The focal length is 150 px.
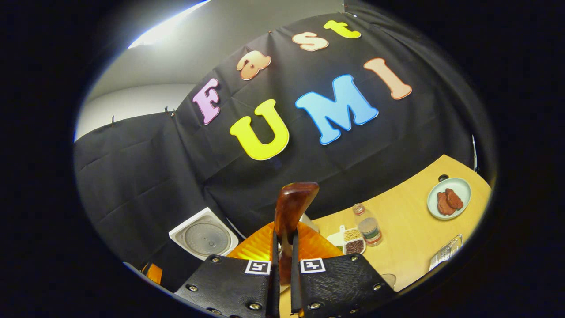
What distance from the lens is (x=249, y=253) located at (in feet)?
0.261

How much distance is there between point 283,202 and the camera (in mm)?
92

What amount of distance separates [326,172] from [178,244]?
2.575ft

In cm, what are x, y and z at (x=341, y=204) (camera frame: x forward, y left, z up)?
(73.3, -33.1, -27.9)

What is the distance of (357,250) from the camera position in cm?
34.9

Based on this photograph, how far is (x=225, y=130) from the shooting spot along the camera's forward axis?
81.5 centimetres

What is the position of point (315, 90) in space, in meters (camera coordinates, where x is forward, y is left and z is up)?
(0.638, -0.165, 0.413)

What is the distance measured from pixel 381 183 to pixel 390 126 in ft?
1.121

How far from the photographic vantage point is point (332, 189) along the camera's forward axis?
73.4 cm

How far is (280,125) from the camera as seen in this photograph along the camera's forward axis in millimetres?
735

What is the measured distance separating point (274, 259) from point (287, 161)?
706 mm

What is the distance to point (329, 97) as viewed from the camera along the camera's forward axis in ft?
2.056

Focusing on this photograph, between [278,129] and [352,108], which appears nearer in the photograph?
[352,108]

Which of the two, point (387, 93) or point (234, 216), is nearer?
point (387, 93)

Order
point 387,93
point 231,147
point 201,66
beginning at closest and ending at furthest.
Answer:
point 387,93 → point 231,147 → point 201,66

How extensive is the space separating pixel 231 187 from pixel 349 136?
31.82 inches

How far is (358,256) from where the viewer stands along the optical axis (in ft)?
0.201

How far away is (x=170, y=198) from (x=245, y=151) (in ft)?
2.513

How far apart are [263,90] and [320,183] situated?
2.196 feet

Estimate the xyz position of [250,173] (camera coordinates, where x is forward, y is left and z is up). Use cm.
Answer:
(84.5, 19.6, -8.5)

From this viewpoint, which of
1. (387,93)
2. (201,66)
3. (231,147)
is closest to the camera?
(387,93)

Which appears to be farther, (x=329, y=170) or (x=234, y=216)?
(x=234, y=216)

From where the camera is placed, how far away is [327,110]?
0.648 m
